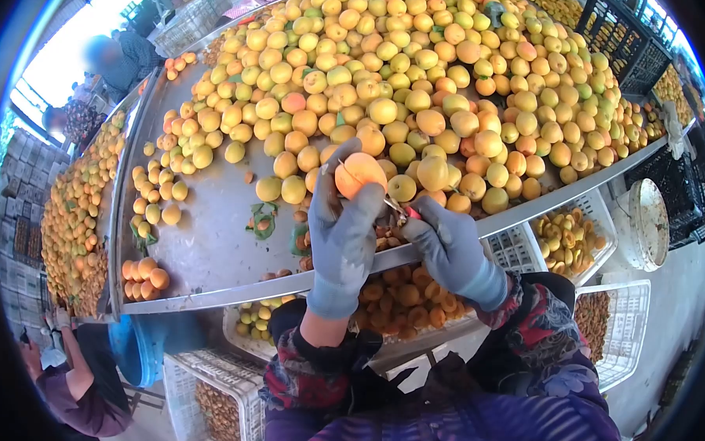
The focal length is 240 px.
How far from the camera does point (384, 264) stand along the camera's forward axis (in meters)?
0.37

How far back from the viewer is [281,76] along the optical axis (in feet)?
1.34

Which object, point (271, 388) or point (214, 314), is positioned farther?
point (214, 314)

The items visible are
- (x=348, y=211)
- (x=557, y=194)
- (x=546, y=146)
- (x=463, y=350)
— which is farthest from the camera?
(x=463, y=350)

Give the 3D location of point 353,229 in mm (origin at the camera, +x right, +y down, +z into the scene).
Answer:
(1, 7, 191)

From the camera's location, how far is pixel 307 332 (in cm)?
23.7

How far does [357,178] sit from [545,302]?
271 mm

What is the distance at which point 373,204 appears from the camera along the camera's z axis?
19.1 centimetres

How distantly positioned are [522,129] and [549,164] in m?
0.10

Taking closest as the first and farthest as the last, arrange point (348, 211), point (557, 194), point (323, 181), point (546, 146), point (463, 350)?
point (348, 211) → point (323, 181) → point (557, 194) → point (546, 146) → point (463, 350)

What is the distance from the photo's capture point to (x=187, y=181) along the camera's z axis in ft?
1.62

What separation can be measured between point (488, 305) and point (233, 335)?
82.6 centimetres

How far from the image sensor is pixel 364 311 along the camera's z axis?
58.4cm

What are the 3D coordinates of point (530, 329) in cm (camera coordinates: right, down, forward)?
(21.4, 13.5, 21.0)

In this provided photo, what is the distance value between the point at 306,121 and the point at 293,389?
432 mm

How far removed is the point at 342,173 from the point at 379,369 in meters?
0.71

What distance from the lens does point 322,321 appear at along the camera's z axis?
235 mm

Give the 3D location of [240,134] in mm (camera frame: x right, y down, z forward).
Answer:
(-242, -182, 456)

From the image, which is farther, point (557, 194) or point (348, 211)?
point (557, 194)

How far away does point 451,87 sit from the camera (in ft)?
1.31

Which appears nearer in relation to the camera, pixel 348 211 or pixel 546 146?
pixel 348 211

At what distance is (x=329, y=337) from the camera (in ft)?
0.78

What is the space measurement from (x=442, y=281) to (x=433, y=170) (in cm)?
15.9
